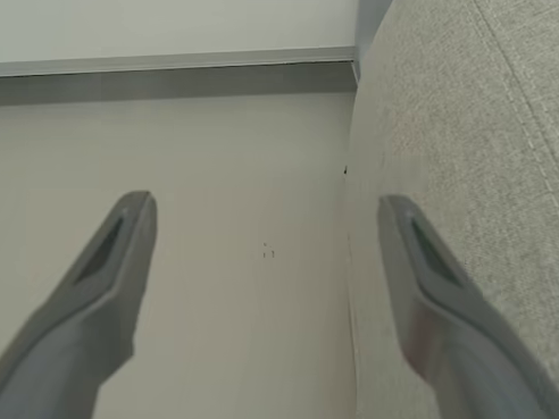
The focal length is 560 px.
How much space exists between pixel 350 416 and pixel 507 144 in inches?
12.57

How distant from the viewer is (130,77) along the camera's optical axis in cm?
75.8

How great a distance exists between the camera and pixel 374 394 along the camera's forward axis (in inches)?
10.89

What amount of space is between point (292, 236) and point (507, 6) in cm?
36.6

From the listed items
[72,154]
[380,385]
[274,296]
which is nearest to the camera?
[380,385]

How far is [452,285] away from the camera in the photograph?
87 mm

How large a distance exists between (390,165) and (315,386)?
0.265m

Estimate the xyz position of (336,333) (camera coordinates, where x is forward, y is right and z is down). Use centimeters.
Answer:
(50.5, 5.0, 10.9)

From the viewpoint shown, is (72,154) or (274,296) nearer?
(274,296)

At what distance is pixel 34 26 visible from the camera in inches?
24.64

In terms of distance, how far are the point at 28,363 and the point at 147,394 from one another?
425mm

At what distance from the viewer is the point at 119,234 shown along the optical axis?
0.315 feet

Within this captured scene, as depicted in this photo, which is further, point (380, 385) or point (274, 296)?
point (274, 296)

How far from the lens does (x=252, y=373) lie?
1.577 ft

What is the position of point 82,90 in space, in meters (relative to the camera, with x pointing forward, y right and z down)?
(0.743, -0.272, -0.164)

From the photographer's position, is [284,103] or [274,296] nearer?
[274,296]

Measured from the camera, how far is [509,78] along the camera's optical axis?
8.42 inches

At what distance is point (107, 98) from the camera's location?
0.732 metres

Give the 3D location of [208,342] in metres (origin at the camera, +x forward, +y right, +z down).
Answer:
(0.499, -0.063, 0.117)

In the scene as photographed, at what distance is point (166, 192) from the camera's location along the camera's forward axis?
618 millimetres

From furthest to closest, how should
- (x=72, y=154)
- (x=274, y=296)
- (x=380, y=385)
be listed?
(x=72, y=154) → (x=274, y=296) → (x=380, y=385)
